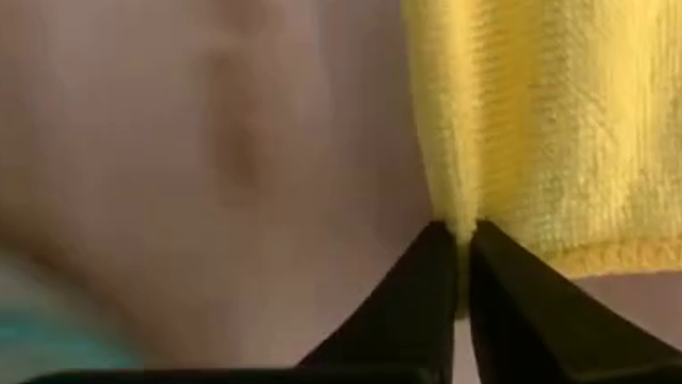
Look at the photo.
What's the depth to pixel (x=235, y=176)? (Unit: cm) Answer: 11.9
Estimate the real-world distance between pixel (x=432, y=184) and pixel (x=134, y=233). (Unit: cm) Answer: 6.3
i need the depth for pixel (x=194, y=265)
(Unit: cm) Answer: 12.4
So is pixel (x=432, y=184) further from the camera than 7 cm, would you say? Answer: Yes.
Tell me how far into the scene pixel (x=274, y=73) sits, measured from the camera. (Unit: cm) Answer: 11.3
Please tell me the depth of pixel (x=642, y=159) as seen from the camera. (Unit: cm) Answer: 9.7
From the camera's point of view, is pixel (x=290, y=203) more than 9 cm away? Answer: Yes.
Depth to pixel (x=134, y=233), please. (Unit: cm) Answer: 12.6
